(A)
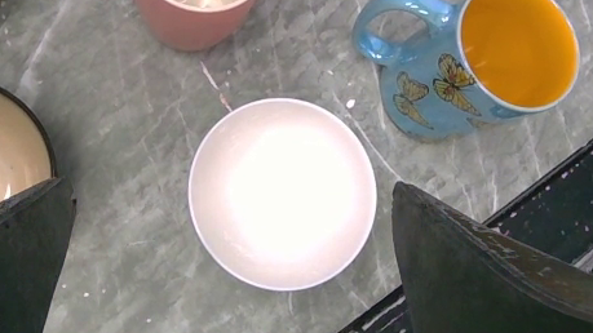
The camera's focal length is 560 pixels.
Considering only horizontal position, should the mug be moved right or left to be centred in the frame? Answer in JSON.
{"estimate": "left"}
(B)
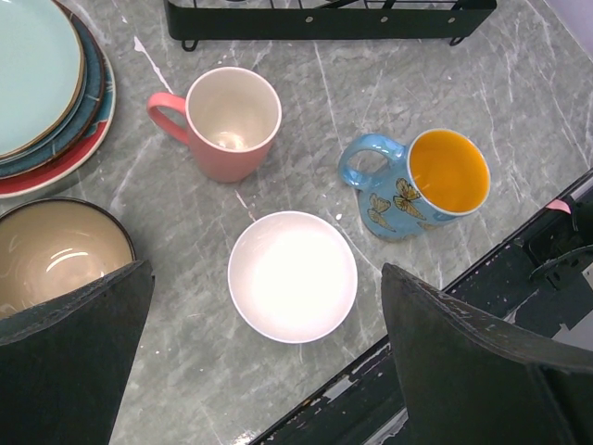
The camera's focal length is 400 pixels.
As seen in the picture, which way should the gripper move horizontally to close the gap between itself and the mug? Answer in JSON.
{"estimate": "right"}
